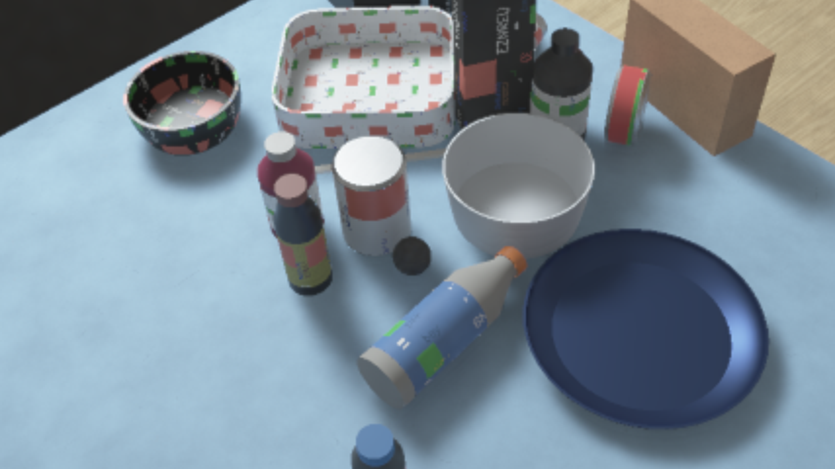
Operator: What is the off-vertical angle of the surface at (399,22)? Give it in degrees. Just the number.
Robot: 0
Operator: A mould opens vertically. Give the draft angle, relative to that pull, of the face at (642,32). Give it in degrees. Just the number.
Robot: 0
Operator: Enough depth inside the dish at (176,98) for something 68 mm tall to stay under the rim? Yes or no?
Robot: No.
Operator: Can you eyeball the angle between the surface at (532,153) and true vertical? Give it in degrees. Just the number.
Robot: 9
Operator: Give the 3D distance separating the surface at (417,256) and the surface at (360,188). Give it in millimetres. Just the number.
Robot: 94
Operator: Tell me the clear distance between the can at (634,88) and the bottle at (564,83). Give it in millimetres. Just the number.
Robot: 22
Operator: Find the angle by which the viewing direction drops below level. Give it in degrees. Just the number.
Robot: 51
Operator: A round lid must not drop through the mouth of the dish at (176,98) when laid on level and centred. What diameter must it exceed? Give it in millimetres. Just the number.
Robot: 127
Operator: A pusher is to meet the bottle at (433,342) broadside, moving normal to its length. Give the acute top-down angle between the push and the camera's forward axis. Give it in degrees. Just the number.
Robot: 47
